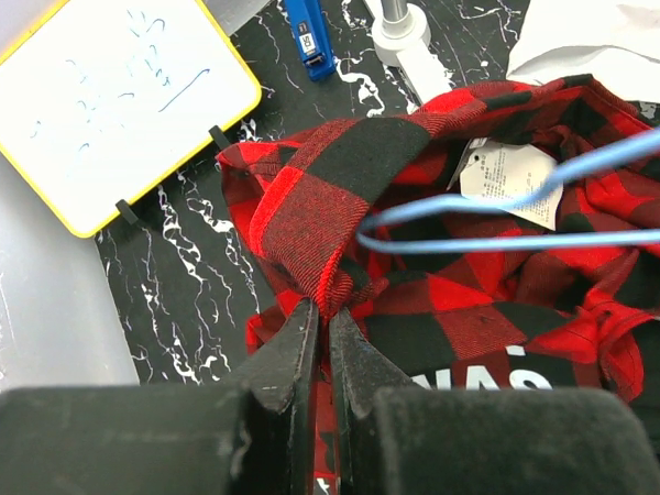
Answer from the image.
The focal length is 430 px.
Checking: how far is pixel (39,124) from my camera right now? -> I'd estimate 50.0 cm.
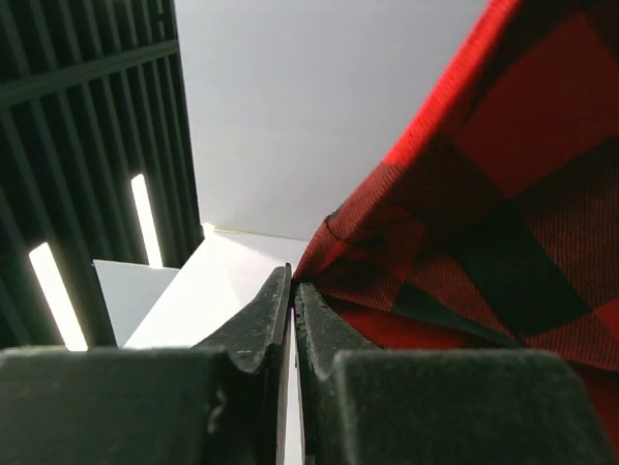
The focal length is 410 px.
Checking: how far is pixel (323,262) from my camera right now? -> I'd estimate 13.0 cm.
